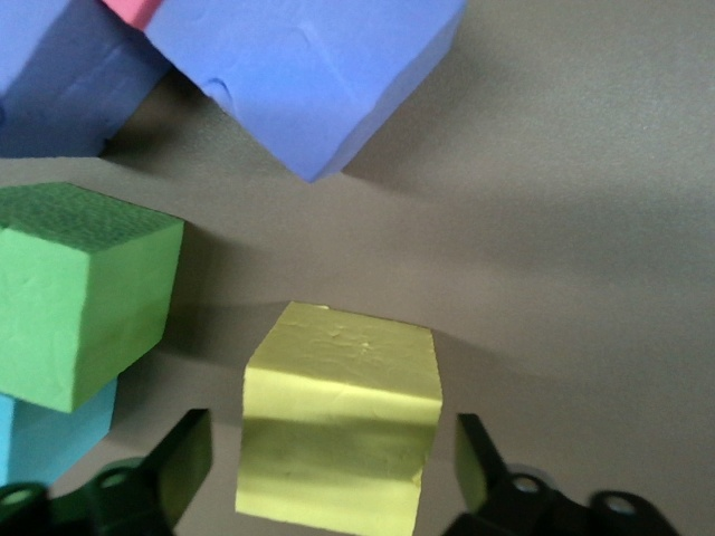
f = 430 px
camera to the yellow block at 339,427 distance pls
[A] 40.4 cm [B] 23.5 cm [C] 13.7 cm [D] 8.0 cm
C

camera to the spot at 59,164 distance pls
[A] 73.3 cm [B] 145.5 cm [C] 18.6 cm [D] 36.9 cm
C

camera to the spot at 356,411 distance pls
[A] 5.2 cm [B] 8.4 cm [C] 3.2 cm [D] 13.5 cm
D

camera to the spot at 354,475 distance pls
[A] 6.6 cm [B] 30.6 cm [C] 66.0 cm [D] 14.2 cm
D

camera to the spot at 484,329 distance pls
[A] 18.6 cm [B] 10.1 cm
A

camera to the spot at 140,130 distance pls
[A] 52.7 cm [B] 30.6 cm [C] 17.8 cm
C

